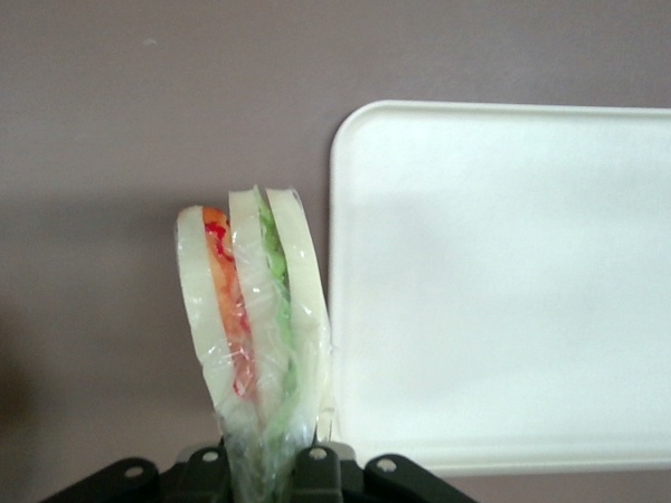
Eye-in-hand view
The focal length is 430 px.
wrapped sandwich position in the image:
(x=254, y=325)
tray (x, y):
(x=509, y=281)
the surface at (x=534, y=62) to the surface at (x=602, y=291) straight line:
171 millimetres
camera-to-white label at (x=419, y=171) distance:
Not in this picture
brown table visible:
Yep
